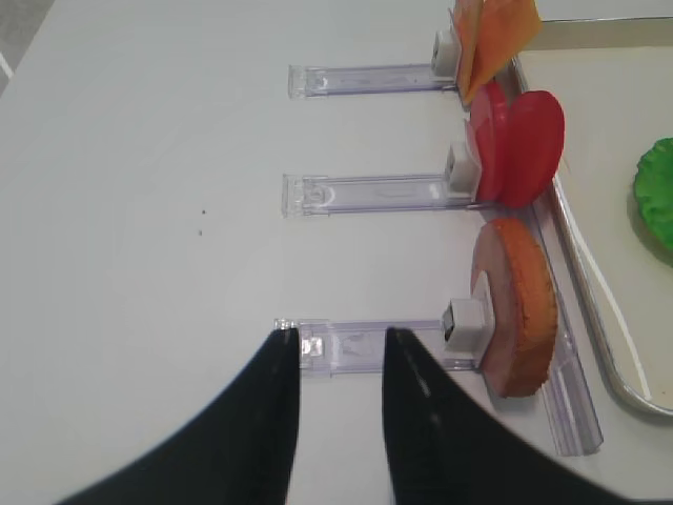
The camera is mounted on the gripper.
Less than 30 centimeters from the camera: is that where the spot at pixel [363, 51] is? no
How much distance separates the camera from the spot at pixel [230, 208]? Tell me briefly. Depth: 40.3 centimeters.
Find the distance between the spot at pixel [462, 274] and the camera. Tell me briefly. Close to 35.7 centimeters.
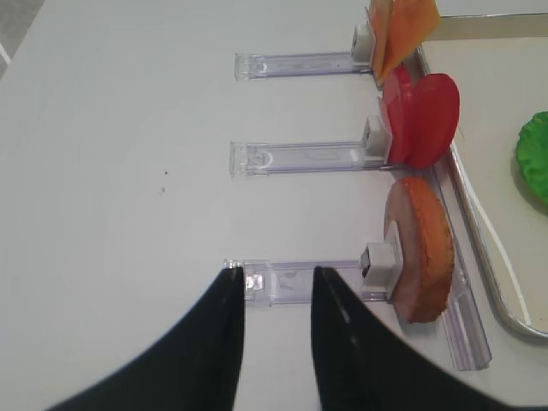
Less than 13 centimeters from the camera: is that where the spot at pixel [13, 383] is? no
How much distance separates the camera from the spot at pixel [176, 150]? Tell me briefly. Depth: 41.9 centimeters.
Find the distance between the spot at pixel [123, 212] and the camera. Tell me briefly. Close to 38.0 centimeters.
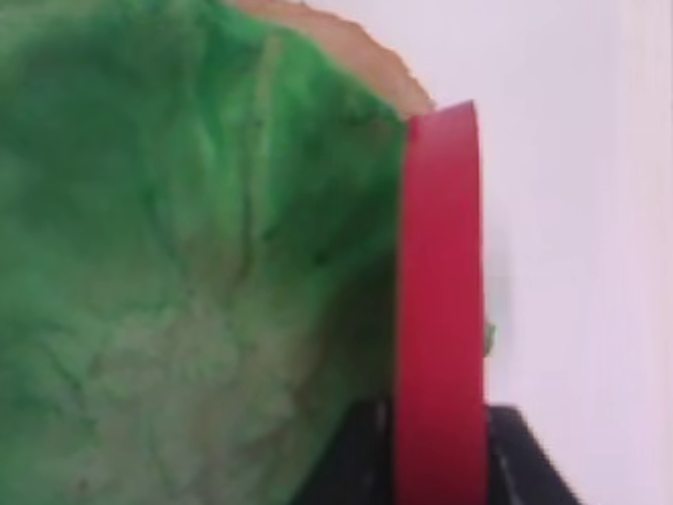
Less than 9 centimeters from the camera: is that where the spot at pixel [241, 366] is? no
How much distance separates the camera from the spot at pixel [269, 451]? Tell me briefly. Depth: 15.9 centimeters.
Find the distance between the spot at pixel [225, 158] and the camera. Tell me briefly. Close to 14.5 centimeters.
